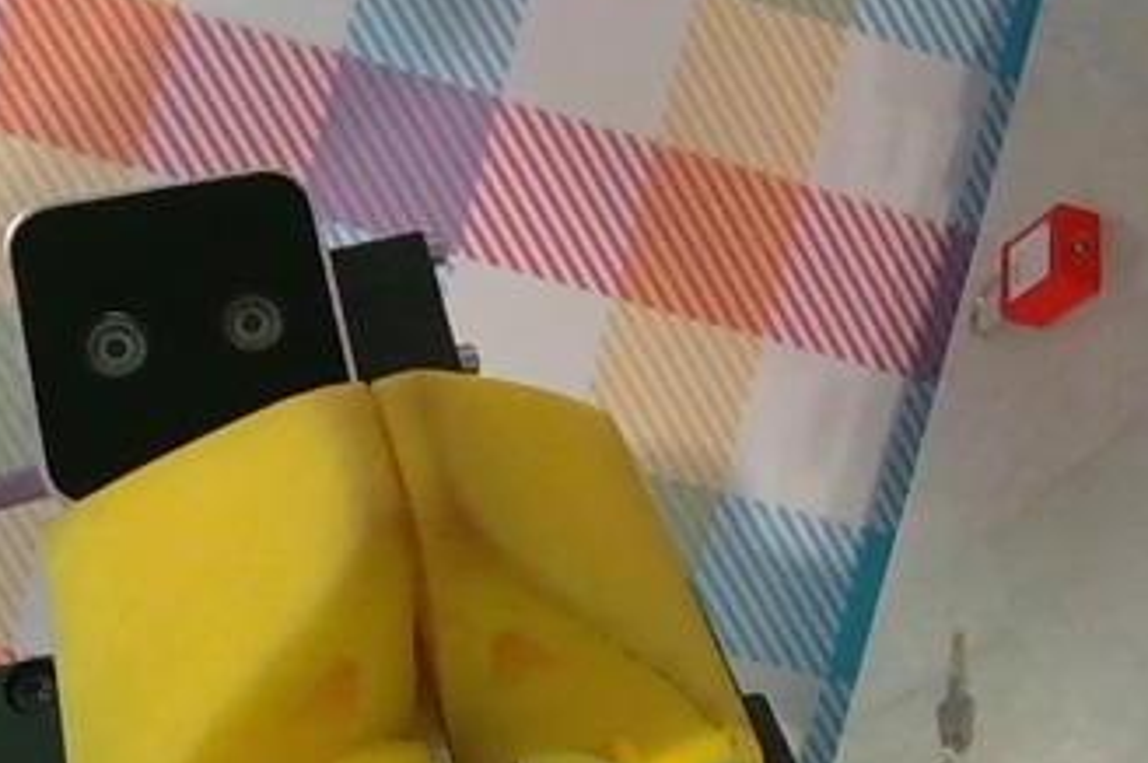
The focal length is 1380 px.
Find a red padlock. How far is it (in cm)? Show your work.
Position in the image: (1055, 260)
Opposite edges: (1050, 208), (1050, 323)
Apparent size = 323 - 208 = 115 px
Real size: about 5.0 cm
Distance from the camera = focal length * real size / apparent size = 1380 * 5.0 / 115 = 60.0 cm
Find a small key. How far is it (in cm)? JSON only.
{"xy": [953, 719], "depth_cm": 60.2}
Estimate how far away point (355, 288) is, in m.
0.19
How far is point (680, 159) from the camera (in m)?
0.75
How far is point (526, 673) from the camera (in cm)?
9.1
